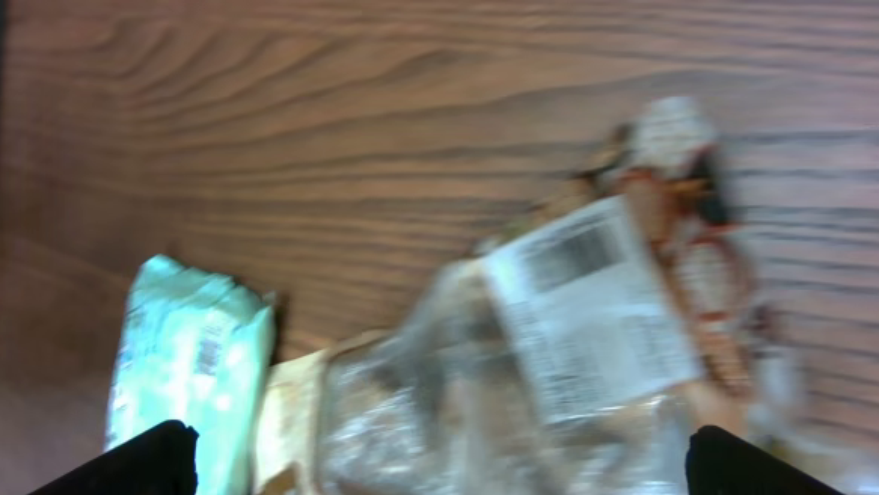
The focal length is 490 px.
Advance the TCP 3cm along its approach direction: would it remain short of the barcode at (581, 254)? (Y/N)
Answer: Y.
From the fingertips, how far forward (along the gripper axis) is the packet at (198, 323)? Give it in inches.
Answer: That'd be 3.9in.
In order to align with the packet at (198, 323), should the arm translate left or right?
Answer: My answer: left.
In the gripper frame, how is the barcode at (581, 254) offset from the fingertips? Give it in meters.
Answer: Move 0.033m right, 0.022m up and 0.046m forward.
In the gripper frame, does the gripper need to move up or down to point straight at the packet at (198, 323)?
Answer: It's down.
